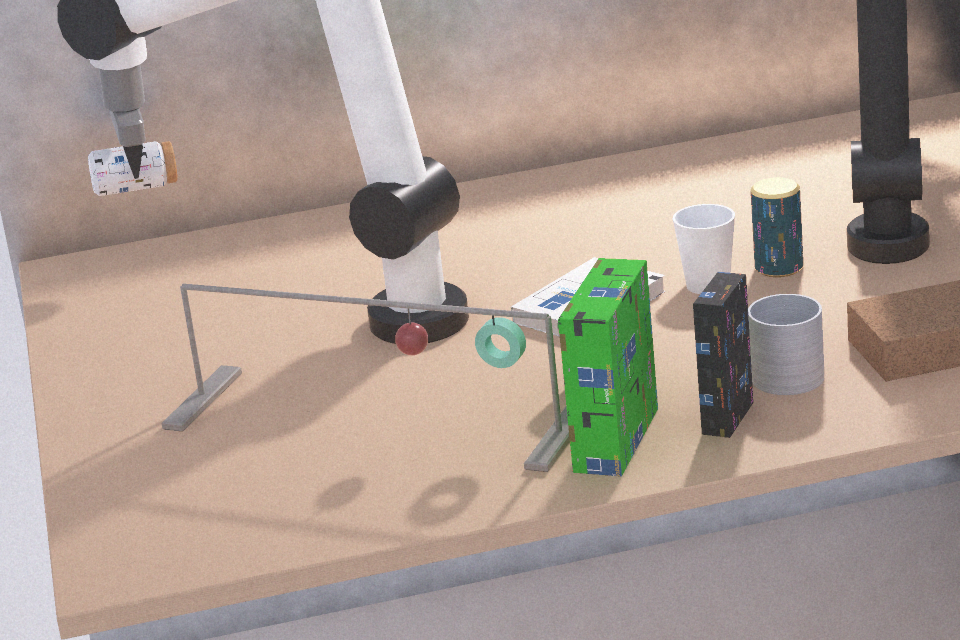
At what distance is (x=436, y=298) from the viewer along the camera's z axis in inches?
119.04

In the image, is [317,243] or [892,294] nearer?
[892,294]

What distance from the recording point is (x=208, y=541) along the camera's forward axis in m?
2.606

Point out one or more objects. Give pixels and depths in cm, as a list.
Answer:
- can (777, 227): 304.7 cm
- box (608, 366): 258.2 cm

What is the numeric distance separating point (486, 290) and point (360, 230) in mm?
245

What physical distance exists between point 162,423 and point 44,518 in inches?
53.91

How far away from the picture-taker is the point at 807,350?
9.053 ft

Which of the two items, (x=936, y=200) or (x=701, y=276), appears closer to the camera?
(x=701, y=276)

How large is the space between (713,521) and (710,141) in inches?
27.29

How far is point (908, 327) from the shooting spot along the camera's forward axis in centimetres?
279.0

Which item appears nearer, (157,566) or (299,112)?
(157,566)

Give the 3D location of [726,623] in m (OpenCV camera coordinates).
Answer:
(0.391, 0.482, 3.621)

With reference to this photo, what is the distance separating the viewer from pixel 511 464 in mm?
2696

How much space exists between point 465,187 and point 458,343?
0.538 meters

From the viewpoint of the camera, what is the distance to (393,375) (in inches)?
115.64

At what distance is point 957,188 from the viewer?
10.799ft

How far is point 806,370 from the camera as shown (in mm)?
2770

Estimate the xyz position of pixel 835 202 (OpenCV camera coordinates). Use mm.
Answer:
(513, -170, 3291)
